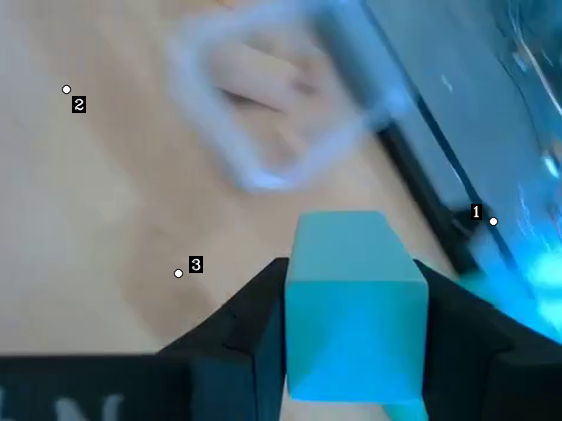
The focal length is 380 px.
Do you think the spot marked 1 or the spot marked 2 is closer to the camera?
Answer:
spot marked 2
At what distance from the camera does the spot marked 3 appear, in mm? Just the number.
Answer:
282
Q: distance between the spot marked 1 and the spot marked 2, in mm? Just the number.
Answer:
467
